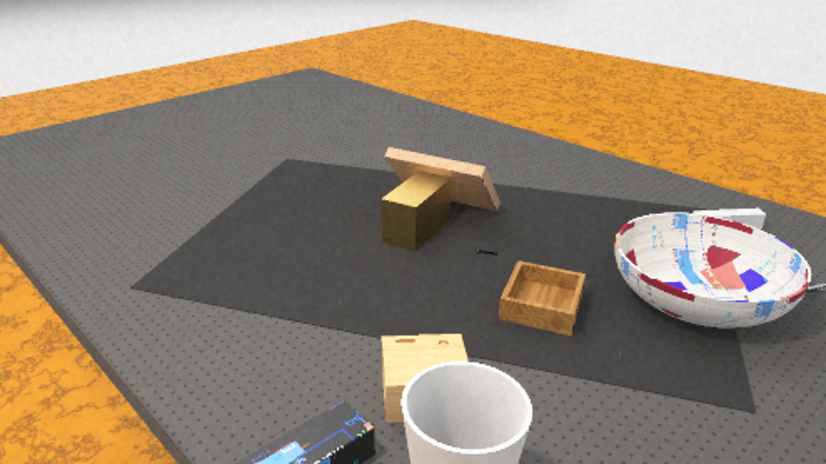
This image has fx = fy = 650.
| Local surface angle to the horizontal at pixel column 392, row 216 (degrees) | 90 |
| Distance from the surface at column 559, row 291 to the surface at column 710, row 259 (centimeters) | 18.0 |
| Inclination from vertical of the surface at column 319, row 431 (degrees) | 90 |
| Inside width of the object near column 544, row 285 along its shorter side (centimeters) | 5.8 |
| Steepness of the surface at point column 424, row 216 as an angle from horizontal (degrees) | 90 |
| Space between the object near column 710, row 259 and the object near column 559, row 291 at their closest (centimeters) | 3.2 |
